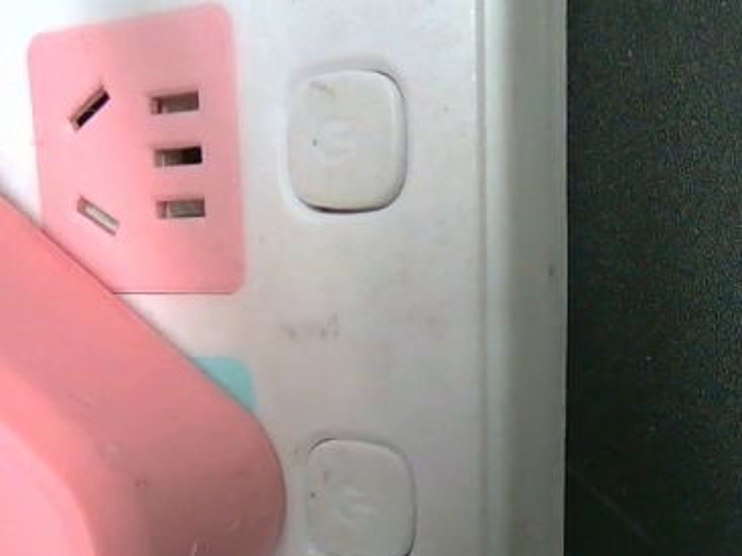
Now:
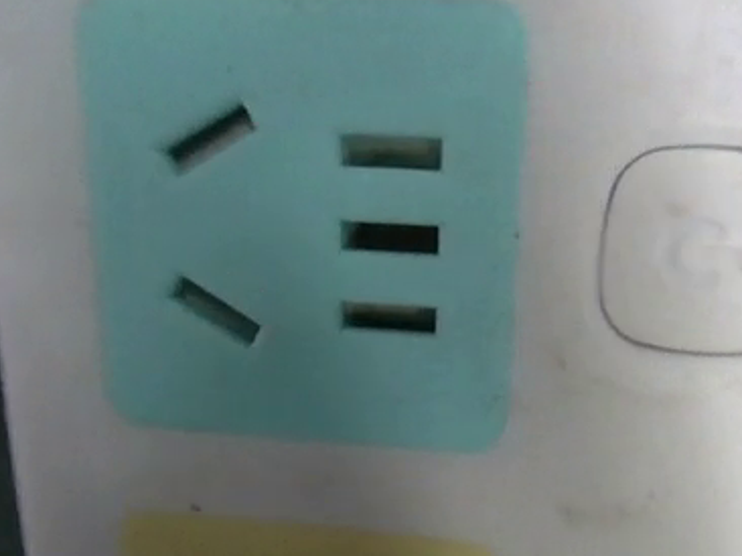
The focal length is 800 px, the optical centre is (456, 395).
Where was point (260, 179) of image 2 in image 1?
out of view
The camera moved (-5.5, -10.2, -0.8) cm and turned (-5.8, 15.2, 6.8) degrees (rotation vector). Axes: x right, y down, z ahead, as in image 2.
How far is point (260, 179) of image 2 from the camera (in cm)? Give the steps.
Same point in image 1: out of view, so can't triangulate
Depth by eye ≈ 6.2 cm
